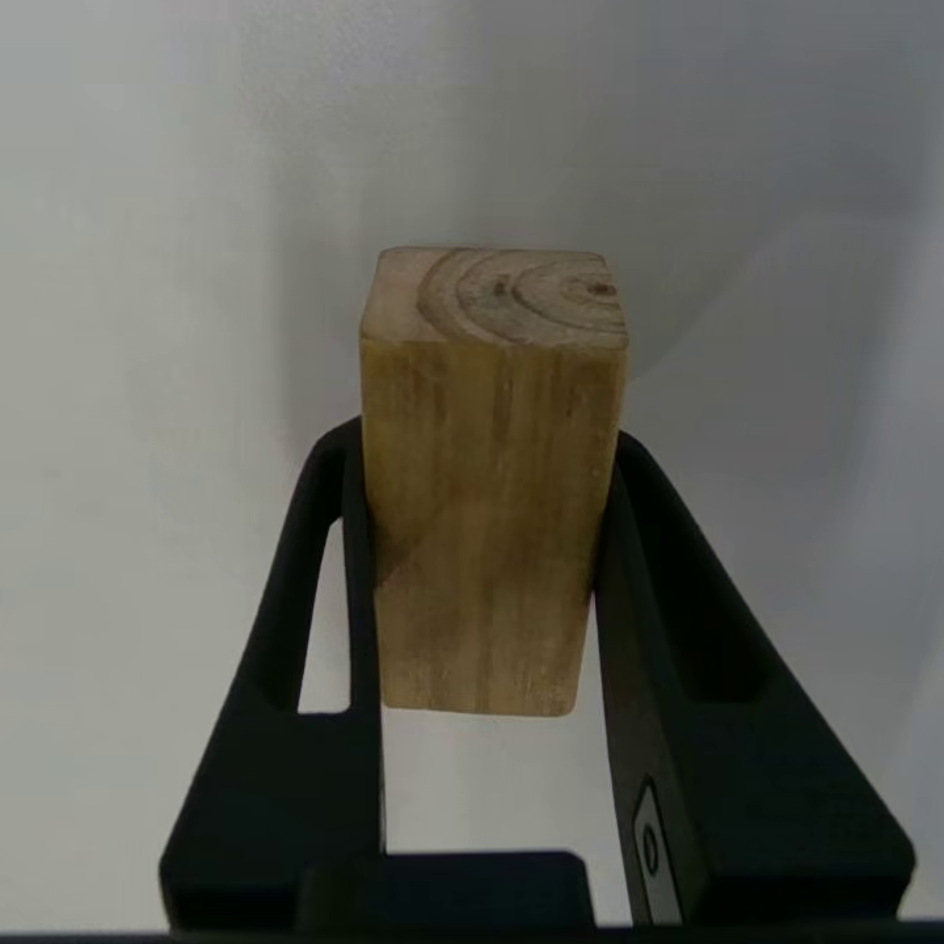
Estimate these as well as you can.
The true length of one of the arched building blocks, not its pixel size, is 65 mm.
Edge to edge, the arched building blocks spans 29 mm.
